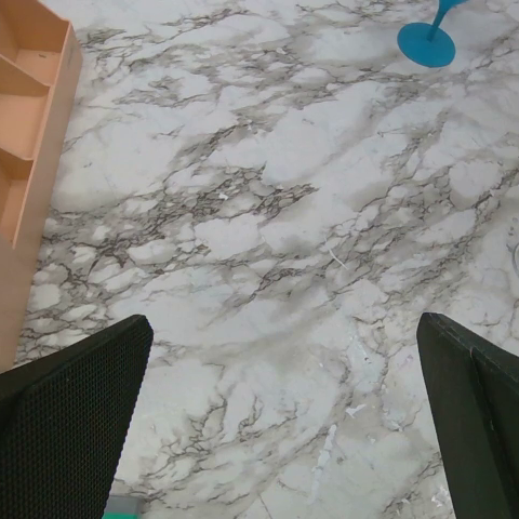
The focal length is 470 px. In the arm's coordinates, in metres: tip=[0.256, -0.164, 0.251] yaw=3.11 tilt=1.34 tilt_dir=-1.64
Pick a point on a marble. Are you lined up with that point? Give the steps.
Marble: at (306, 183)
Going straight down, the gripper lands at: (247, 428)
Gap right in the image: about 0.046 m
Gap up in the image: about 0.230 m
Image right, in the arm's axes = (cos(yaw), sin(yaw)) = (cos(3.11), sin(3.11)) = (-1.000, 0.032)
Image up, in the arm's axes = (-sin(yaw), cos(yaw)) = (-0.032, -1.000)
Move = gap right * image right + gap up * image up = 0.046 * (-1.000, 0.032) + 0.230 * (-0.032, -1.000) = (-0.053, -0.229) m
Goal = tip + move = (0.256, -0.164) + (-0.053, -0.229) = (0.203, -0.393) m
Distance to move = sqrt((-0.053)^2 + (-0.229)^2) = 0.235 m
Lined up (within 0.02 m)? 0.235 >= 0.02, so no
